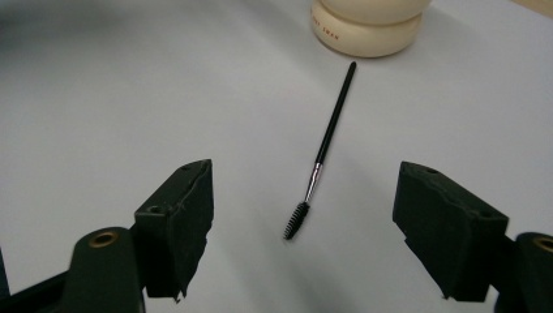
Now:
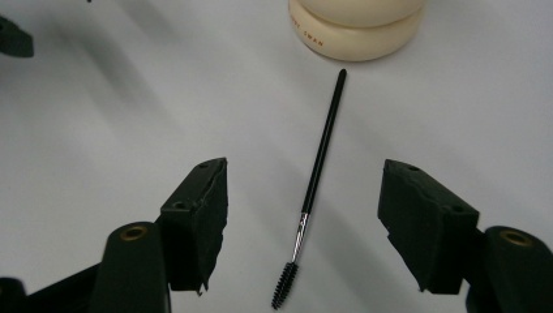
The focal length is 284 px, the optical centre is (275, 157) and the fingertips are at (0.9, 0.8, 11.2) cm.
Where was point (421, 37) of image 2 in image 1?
[421, 46]
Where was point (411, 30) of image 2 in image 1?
[413, 33]
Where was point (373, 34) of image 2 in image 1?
[382, 32]
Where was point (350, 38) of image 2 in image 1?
[362, 34]
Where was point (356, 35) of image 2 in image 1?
[367, 33]
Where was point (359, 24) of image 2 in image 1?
[371, 20]
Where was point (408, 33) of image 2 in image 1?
[411, 35]
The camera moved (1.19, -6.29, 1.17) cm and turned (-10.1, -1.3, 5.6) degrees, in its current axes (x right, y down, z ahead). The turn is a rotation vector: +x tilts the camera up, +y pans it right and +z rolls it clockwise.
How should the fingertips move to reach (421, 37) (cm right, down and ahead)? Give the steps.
Same point in image 1: (421, 46)
Lens distortion: small
Without the rotation = (421, 46) rotated by (10.1, 1.3, -5.6) degrees = (429, -35)
Disparity in y = -35 - 37 = -72 px
Pixels from centre = -35 - 157 = -192 px
Depth = (focal length * move down - pixels from centre * move ahead) / disparity = (284 * (-6.29) - (-192) * 1.17) / (-72) = (-1786.36 - (-224.64)) / (-72) = -1561.72 / (-72) = 21.7 cm
Right of the camera: about 11.3 cm
Down from the camera: about -9.3 cm
Offset = (right, down, depth) - fingertips = (11.3, -9.3, 21.7) - (0.9, 0.8, 11.2) = (10.4, -10.1, 10.5) cm
If I closed now, would that point be between the fingertips? no
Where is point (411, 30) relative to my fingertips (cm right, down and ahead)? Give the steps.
Same point in image 1: (413, 33)
Lens distortion: small
Without the rotation = (413, 33) rotated by (10.1, 1.3, -5.6) degrees = (419, -50)
Disparity in y = -50 - 30 = -80 px
Pixels from centre = -50 - 157 = -207 px
Depth = (focal length * move down - pixels from centre * move ahead) / disparity = (284 * (-6.29) - (-207) * 1.17) / (-80) = (-1786.36 - (-242.19)) / (-80) = -1544.17 / (-80) = 19.3 cm
Right of the camera: about 9.4 cm
Down from the camera: about -8.8 cm
Offset = (right, down, depth) - fingertips = (9.4, -8.8, 19.3) - (0.9, 0.8, 11.2) = (8.5, -9.6, 8.1) cm
If I closed now, would that point be between the fingertips? no
